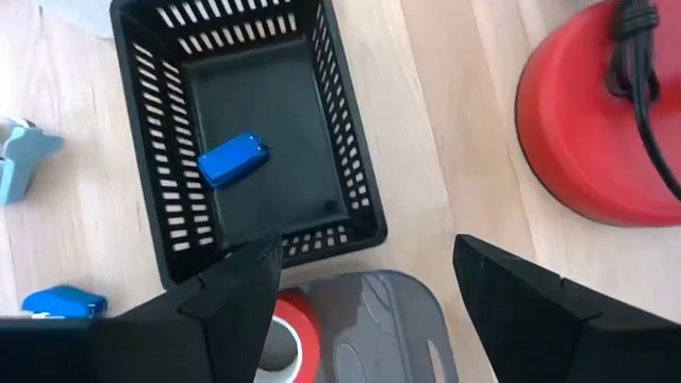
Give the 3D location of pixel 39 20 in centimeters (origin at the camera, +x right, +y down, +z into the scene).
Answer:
(-20.1, -11.4, 23.1)

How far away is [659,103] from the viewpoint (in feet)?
0.651

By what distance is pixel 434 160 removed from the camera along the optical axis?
0.748 feet

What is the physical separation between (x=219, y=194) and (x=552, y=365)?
0.198 m

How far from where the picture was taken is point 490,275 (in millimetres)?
85

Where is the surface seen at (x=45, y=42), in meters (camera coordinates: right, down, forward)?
(-0.197, -0.099, 0.230)

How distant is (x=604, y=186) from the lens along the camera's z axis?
0.660ft

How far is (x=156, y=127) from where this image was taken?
0.607 feet

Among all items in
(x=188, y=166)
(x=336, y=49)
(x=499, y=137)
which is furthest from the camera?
(x=499, y=137)

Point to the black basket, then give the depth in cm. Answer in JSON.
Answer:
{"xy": [319, 170], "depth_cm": 22.4}

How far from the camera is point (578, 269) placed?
0.223 metres

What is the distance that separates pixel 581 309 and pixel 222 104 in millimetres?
218

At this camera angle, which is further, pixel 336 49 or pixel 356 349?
pixel 356 349

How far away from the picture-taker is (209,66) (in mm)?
228

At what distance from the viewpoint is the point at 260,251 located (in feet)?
0.290

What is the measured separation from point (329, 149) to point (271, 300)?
0.143m

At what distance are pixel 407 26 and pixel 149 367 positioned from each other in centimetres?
24.5

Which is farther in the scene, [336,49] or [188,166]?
[188,166]
